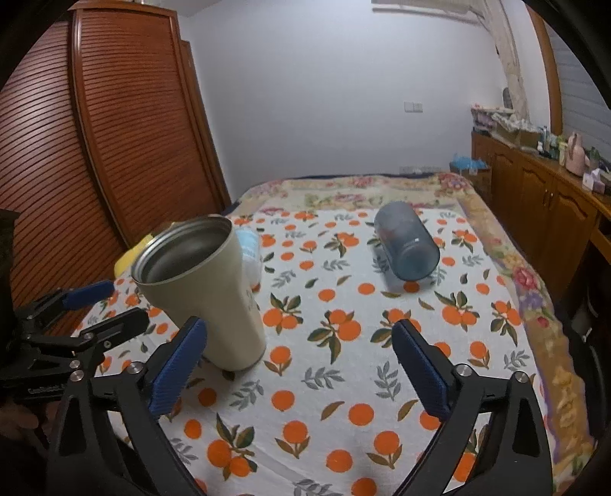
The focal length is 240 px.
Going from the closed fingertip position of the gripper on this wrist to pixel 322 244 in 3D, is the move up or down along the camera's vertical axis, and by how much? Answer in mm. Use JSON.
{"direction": "up", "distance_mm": 50}

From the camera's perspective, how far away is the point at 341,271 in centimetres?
30.7

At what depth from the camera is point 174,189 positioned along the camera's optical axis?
1.039 metres

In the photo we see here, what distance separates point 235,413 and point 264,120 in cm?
228.4

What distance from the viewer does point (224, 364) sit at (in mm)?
200

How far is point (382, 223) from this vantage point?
29.9cm

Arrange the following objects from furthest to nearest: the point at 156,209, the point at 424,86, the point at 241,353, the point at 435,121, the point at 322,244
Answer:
the point at 435,121 > the point at 424,86 > the point at 156,209 > the point at 322,244 > the point at 241,353

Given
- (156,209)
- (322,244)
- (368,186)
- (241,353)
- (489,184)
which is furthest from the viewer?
(489,184)

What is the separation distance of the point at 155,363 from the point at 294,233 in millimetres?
353

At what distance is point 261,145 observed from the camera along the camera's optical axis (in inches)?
83.39

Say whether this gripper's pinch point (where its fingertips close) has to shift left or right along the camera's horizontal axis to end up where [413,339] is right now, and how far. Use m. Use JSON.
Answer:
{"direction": "right", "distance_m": 0.048}

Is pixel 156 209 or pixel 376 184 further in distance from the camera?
pixel 376 184

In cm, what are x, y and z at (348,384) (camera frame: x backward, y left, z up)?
(-18.2, -4.4, -11.7)

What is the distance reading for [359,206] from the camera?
1.032 m

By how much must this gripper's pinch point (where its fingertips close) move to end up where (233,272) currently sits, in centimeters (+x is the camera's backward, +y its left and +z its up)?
(-2.7, 4.6, 2.3)

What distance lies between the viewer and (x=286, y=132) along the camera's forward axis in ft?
6.569

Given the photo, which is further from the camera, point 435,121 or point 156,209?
point 435,121

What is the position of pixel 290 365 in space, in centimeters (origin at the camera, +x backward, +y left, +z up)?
(-20.9, 0.8, -10.9)

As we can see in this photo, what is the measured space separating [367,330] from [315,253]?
0.155 m

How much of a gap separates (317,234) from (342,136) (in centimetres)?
186.7

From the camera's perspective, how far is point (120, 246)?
2.504 ft

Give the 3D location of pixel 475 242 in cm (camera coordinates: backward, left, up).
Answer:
(-29.7, -28.0, 1.7)

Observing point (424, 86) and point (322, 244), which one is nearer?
point (322, 244)

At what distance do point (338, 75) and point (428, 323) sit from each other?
210.7cm

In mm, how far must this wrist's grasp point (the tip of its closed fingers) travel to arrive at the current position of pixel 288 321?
133

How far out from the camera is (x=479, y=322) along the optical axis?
192 millimetres
